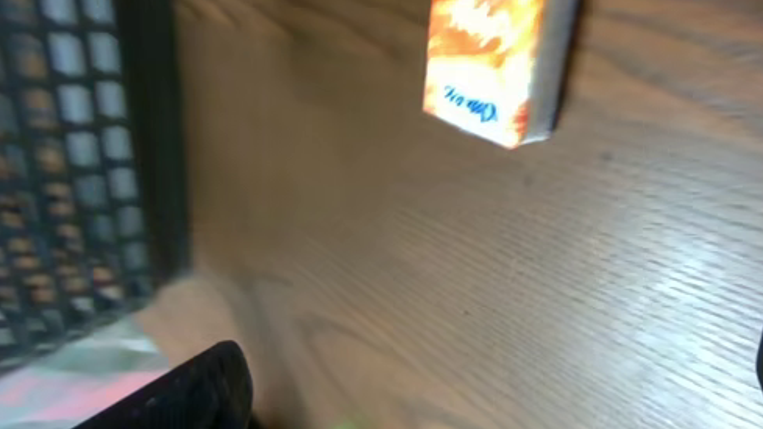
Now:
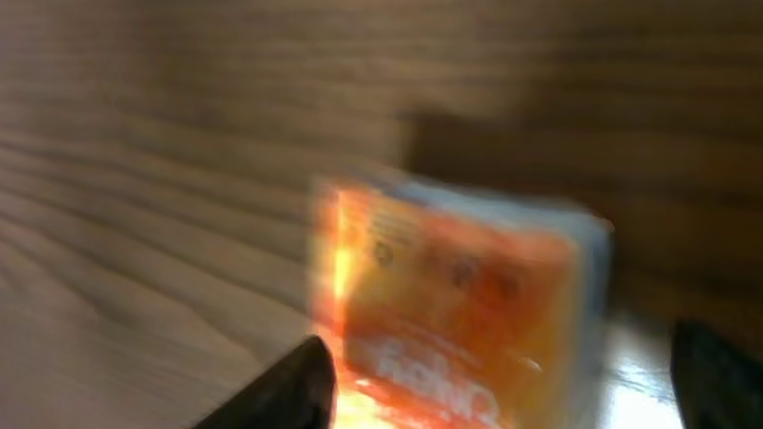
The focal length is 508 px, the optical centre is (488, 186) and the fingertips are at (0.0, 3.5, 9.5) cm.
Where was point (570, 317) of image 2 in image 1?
out of view
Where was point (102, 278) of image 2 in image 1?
[293, 12]
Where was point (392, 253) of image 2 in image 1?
out of view
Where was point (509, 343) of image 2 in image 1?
out of view
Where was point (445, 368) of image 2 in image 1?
[487, 8]
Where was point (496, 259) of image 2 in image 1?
out of view
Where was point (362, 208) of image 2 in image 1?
out of view
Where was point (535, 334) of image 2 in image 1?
out of view
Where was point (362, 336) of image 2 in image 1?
out of view
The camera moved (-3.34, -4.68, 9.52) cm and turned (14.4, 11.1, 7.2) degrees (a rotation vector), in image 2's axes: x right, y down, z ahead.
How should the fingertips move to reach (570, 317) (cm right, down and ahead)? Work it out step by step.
In image 1: out of view, so can't triangulate
Depth ~ 8.1 cm
Right of the camera = (x - centre x) * depth / focal length = (570 - 488) * 8.1 / 508 = 1.3 cm
Down from the camera = (y - centre y) * depth / focal length = (317 - 186) * 8.1 / 508 = 2.1 cm
From the fingertips = (right, down, depth) - fingertips = (1.3, 2.1, 8.1) - (0.0, 3.5, 9.5) = (1.3, -1.4, -1.4) cm
Between the fingers? no
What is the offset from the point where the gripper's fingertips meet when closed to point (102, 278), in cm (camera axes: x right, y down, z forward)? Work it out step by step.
In image 1: (293, 12)
Lens distortion: small
Corrected for the turn = (293, 12) rotated by (-14.4, -11.1, -7.2) degrees = (168, 169)
Shift in y = 169 - 278 = -109 px
Pixels from centre = 169 - 186 = -17 px
Depth = (focal length * move down - pixels from centre * move ahead) / shift = (508 * (-4.68) - (-17) * 9.52) / (-109) = (-2377.44 - (-161.84)) / (-109) = -2215.6 / (-109) = 20.3 cm
Right of the camera ~ -15.6 cm
Down from the camera ~ 3.7 cm
From the fingertips = (right, down, depth) - fingertips = (-15.6, 3.7, 20.3) - (0.0, 3.5, 9.5) = (-15.6, 0.2, 10.8) cm
Between the fingers? no
